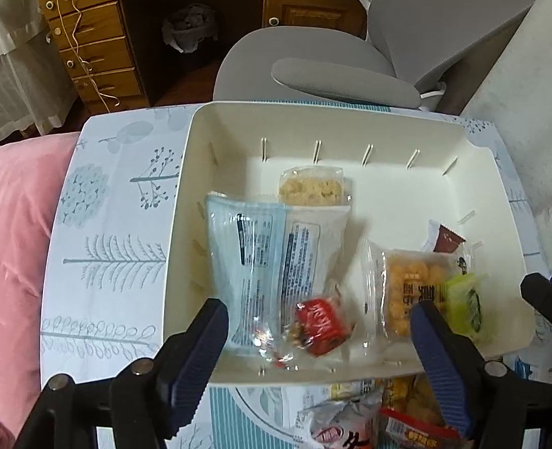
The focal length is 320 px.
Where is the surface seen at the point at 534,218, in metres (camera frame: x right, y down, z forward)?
(0.374, -0.008, 0.344)

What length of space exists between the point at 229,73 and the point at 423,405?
2.454ft

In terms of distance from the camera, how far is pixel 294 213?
267mm

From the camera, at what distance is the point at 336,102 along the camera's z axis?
403mm

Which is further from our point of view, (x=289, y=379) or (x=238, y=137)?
(x=238, y=137)

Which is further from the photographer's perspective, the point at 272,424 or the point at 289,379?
the point at 272,424

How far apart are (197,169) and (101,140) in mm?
197

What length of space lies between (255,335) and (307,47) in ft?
2.467

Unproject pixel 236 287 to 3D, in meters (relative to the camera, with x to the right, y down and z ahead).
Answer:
(-0.033, 0.052, 0.253)

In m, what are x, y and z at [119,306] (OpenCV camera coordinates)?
(-0.162, 0.082, 0.286)

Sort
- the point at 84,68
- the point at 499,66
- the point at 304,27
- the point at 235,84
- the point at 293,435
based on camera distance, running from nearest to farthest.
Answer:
the point at 293,435 → the point at 499,66 → the point at 235,84 → the point at 304,27 → the point at 84,68

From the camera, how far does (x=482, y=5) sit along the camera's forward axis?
0.334 metres

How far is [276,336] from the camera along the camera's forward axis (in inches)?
9.39

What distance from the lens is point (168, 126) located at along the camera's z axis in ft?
1.234

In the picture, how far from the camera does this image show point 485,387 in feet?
0.204

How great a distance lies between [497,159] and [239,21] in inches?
51.79

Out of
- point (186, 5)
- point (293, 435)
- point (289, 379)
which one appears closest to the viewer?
point (289, 379)

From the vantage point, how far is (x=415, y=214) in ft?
1.100

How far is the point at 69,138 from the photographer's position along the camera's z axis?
53.5 cm

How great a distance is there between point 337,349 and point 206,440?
154 mm

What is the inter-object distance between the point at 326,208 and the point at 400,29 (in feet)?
1.779

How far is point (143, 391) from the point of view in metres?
0.070

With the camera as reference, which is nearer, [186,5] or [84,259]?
[84,259]
